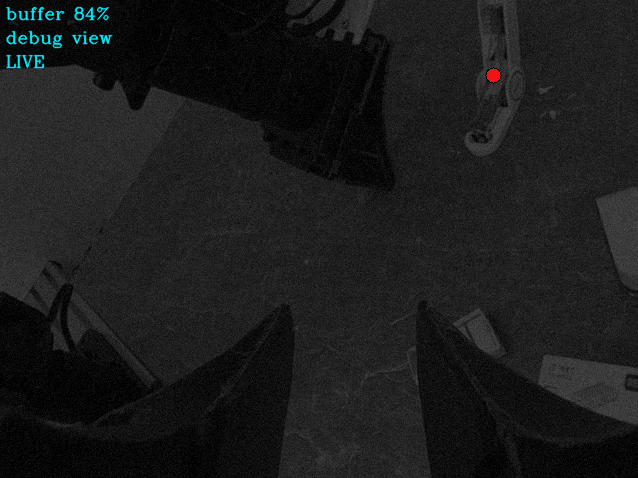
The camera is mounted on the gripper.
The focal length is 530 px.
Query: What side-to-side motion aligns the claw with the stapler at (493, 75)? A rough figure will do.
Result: Should be 99mm to the right.
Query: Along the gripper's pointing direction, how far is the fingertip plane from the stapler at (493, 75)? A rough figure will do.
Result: It's 263mm.
